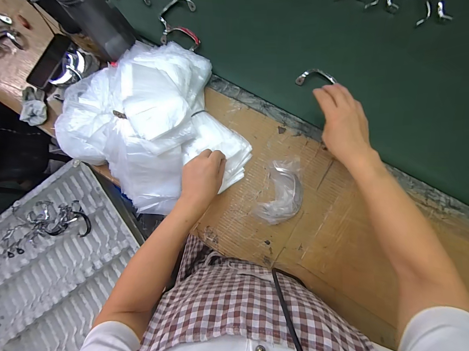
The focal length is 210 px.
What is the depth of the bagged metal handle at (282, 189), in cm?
45.2
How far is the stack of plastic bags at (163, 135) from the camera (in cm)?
44.2
